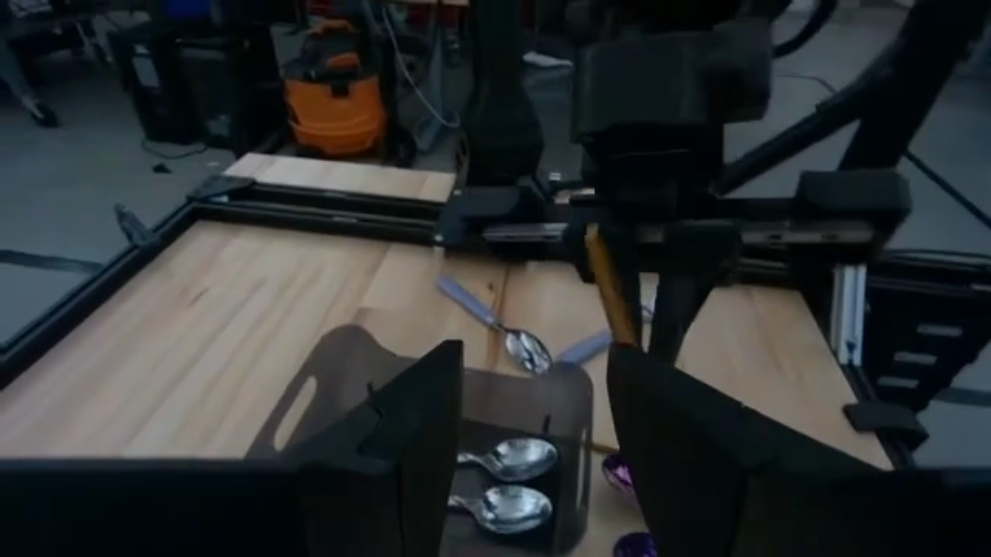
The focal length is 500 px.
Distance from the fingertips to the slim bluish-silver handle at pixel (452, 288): 421 mm.
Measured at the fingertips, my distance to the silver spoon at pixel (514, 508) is 253 mm.
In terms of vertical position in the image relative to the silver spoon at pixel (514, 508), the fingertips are further up.
